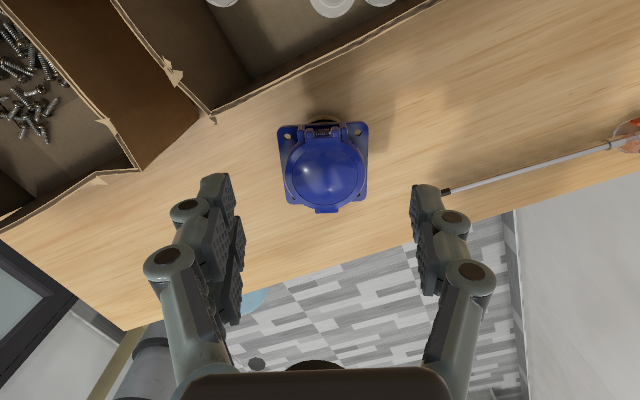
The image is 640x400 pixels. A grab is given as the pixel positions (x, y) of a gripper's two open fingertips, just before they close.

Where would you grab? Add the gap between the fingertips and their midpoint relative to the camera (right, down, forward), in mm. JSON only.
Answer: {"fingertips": [[267, 159], [381, 155]], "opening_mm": 80, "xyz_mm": [3, -30, 198]}

